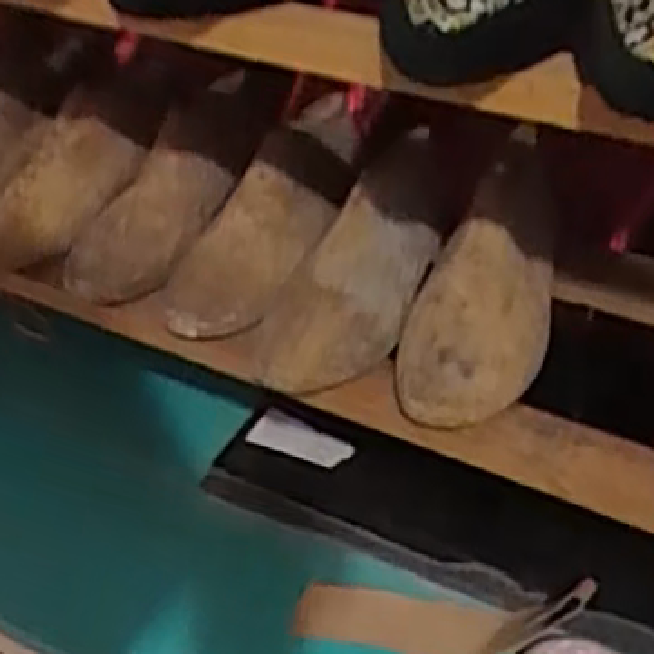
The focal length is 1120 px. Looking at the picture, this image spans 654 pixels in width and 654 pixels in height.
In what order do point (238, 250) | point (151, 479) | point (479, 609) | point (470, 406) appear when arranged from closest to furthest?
point (470, 406) → point (238, 250) → point (479, 609) → point (151, 479)

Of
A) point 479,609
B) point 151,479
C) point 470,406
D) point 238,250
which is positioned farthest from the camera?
point 151,479

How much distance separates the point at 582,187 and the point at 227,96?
10.17 inches

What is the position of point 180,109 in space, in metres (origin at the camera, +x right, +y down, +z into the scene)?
(-0.109, -0.161, 0.828)

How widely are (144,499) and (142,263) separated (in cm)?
27.7

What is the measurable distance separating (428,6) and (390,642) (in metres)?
0.477

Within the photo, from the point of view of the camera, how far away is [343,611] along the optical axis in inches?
31.02

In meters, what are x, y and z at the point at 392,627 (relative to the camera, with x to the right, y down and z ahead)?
(0.044, 0.206, 0.776)

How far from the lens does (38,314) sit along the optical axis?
3.316 ft

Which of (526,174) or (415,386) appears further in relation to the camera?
(526,174)

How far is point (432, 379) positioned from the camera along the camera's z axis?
633 millimetres

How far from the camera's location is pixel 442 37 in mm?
420

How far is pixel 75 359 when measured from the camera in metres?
1.008

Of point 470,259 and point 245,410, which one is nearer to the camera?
point 470,259

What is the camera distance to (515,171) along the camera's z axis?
31.01 inches

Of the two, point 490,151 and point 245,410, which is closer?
point 490,151

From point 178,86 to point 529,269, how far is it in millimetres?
303

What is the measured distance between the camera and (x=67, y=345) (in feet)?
3.305

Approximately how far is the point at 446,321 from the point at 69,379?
0.464 meters

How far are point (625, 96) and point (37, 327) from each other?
28.13 inches

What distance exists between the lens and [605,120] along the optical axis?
0.436 m

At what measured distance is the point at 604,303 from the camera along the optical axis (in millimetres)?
757

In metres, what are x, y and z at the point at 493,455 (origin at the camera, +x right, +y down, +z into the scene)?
(0.091, 0.071, 0.624)
